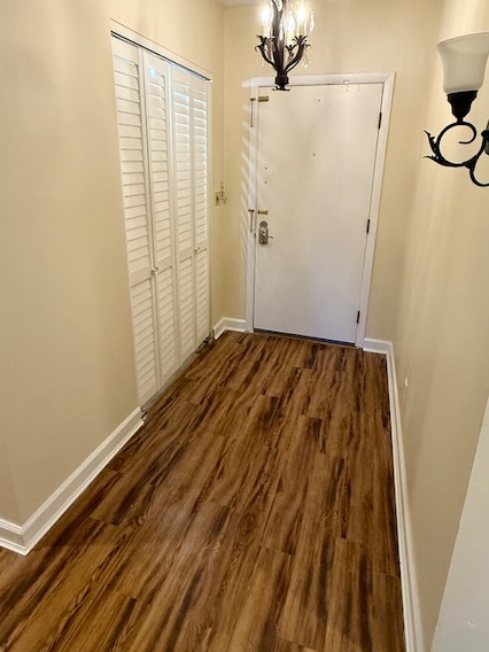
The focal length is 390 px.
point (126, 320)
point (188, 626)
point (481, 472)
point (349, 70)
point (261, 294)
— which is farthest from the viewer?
point (261, 294)

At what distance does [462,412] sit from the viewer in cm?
104

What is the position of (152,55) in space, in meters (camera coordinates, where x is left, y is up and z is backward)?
(0.48, 1.42, -1.88)

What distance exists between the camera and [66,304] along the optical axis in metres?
1.63

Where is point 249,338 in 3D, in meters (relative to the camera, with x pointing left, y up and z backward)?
(-0.05, -0.08, -3.40)

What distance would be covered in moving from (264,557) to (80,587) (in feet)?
2.21

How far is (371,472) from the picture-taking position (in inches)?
80.0

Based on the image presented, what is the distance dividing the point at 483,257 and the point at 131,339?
5.61 ft

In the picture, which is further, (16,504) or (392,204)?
(392,204)

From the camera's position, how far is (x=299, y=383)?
2.75m

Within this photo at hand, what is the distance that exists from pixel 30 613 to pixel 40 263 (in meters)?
1.20

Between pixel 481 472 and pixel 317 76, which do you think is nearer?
pixel 481 472

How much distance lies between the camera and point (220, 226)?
3.13 metres

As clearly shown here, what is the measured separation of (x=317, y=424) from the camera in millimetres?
2366

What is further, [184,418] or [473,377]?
[184,418]

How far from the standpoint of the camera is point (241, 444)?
7.22 feet

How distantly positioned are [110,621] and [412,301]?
195cm

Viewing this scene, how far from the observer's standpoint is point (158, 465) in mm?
2065

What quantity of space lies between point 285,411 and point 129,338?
1050mm

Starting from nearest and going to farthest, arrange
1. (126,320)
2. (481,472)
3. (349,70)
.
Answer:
1. (481,472)
2. (126,320)
3. (349,70)

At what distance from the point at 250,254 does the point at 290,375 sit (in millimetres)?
1073

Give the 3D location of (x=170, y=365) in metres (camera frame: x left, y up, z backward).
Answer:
(0.50, -0.25, -2.67)

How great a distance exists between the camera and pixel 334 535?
1.72m
